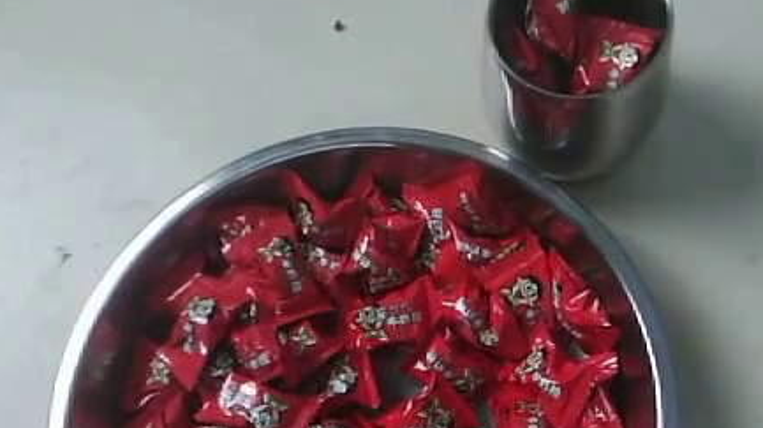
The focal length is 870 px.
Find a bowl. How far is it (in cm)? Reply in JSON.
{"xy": [326, 155], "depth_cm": 35.6}
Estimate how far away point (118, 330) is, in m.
0.349
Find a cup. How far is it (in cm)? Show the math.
Pixel: (573, 136)
Edge pixels: (487, 61), (668, 61)
Apparent span = 668 - 487 = 181 px
Real span: about 6.4 cm
Distance from the camera = focal length * real span / apparent span = 870 * 6.4 / 181 = 30.8 cm
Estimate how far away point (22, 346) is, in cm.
38.1
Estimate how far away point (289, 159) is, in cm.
35.3
